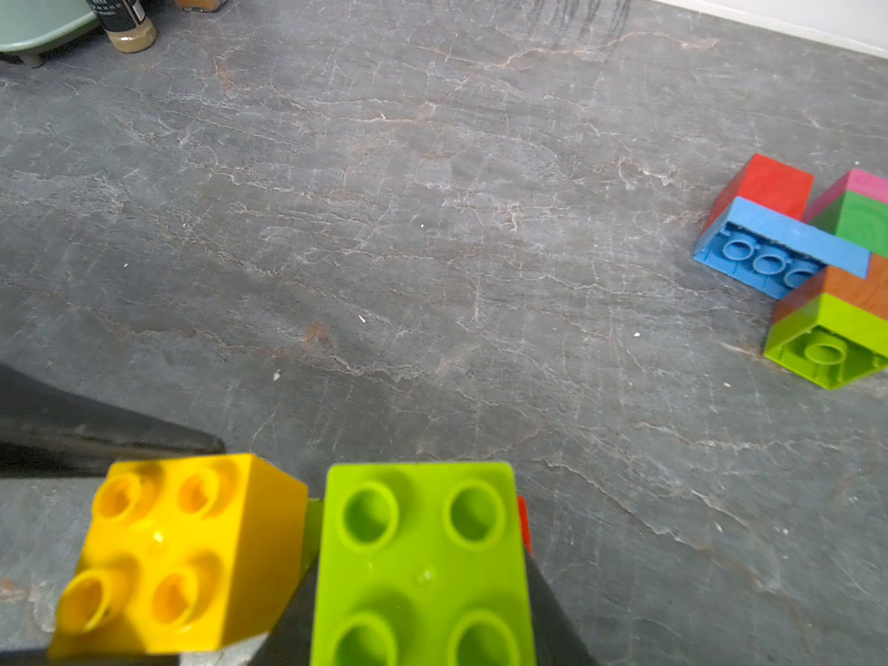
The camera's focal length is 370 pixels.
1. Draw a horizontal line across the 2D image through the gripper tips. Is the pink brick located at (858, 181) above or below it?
above
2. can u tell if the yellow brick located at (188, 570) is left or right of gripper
left
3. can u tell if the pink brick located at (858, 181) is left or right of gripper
right
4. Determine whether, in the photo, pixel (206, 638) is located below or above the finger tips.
below
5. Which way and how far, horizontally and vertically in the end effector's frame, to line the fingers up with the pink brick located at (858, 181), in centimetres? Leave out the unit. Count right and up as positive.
[24.1, 6.5]
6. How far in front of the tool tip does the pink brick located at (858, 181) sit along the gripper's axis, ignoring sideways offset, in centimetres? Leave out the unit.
15.8
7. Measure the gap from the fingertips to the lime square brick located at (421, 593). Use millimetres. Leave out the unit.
44
